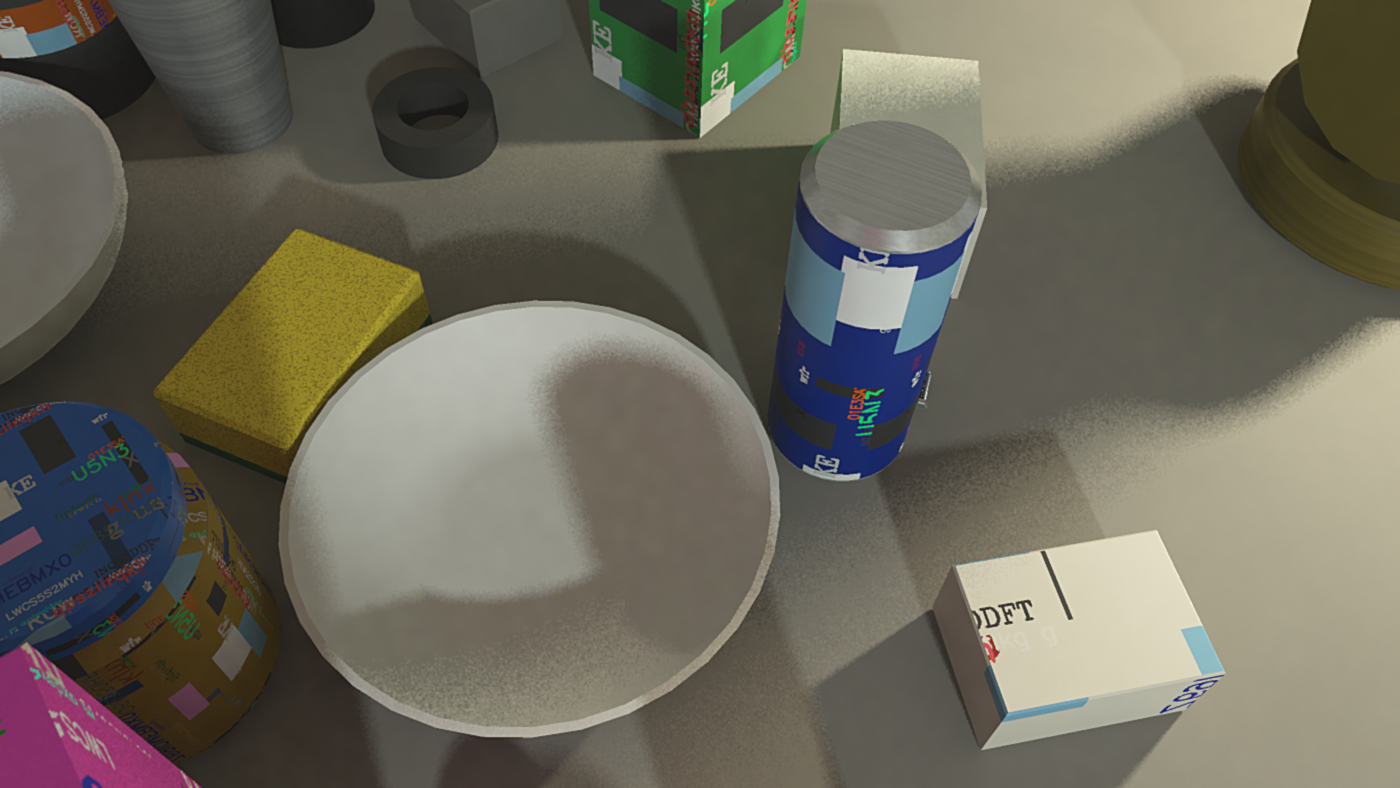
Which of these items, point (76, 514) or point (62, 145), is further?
point (62, 145)

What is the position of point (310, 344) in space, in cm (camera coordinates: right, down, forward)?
(-14.2, -1.8, 40.8)

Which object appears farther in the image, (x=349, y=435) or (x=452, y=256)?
(x=452, y=256)

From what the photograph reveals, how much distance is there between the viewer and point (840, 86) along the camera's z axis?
47.2 cm

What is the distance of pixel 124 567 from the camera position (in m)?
0.284

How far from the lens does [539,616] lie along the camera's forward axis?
1.248 feet

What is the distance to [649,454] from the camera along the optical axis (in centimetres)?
41.5

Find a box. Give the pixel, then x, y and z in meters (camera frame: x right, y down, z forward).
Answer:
(1073, 638), at (0.116, 0.076, 0.348)

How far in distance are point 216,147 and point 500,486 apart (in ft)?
0.748

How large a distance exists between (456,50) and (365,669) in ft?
1.068

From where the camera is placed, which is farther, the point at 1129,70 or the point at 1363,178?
the point at 1129,70

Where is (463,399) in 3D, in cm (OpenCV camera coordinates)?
(-8.9, 0.2, 41.9)

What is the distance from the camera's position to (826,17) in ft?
1.894

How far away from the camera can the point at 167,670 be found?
0.310 metres

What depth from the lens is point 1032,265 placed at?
1.584 ft

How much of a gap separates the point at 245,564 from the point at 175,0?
231 millimetres

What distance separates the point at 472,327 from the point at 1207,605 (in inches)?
11.10

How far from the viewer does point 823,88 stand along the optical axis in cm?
54.6

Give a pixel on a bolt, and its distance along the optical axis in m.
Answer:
(923,395), 0.438 m
